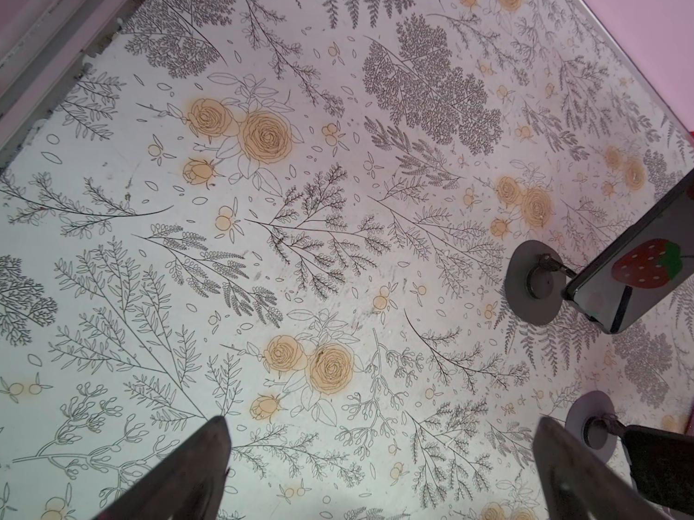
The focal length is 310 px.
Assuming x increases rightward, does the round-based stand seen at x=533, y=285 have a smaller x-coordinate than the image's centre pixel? no
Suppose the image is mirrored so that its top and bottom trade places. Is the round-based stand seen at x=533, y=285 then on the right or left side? right
